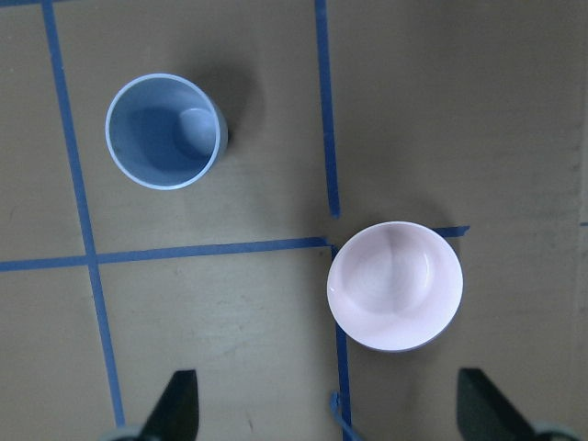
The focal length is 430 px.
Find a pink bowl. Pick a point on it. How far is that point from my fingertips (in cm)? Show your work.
Where the fingertips would meet: at (329, 374), depth ~ 16.0 cm
Pink bowl: at (395, 284), depth ~ 41.7 cm
Forward = object depth - fingertip depth = 41.7 - 16.0 = 25.7 cm
Right of the fingertips ~ 8.4 cm
Down from the fingertips ~ 0.5 cm
Straight-line distance = sqrt(forward**2 + right**2 + down**2) = sqrt(25.7**2 + 8.4**2 + 0.5**2) = 27.0 cm
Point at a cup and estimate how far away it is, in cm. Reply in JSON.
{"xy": [166, 129], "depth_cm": 38.4}
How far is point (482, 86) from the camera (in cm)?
38.4
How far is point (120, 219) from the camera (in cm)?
40.8
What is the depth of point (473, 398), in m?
0.132
